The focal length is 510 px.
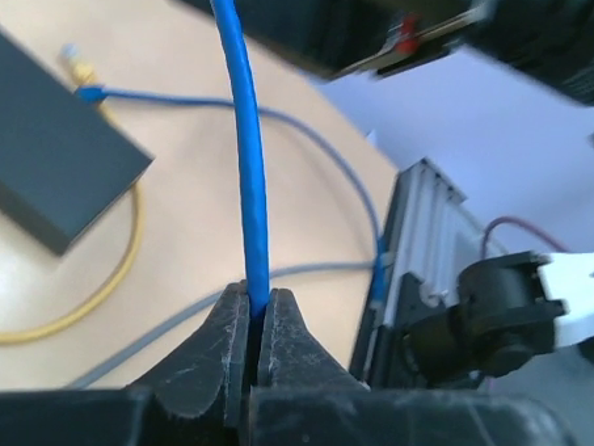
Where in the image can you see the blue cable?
[247, 154]

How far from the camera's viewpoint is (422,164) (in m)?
0.74

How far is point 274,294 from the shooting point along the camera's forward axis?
133mm

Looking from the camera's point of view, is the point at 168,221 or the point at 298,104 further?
the point at 298,104

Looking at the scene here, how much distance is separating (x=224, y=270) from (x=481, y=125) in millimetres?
441

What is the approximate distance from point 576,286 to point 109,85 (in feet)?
1.34

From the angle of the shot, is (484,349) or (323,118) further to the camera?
(323,118)

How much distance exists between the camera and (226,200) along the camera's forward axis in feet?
1.48

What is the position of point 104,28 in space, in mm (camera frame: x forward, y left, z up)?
(457, 173, 174)

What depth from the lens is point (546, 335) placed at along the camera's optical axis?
40.3 centimetres

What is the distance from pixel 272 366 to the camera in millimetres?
86

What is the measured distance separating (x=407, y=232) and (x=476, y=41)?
421mm

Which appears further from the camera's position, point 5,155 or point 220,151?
point 220,151

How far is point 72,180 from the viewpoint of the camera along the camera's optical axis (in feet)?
1.06

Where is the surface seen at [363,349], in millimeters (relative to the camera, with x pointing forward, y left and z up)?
(468, -61, -116)

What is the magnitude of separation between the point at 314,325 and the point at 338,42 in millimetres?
281

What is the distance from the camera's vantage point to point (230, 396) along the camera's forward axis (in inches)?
2.95

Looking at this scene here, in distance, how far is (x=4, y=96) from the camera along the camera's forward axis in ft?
1.06
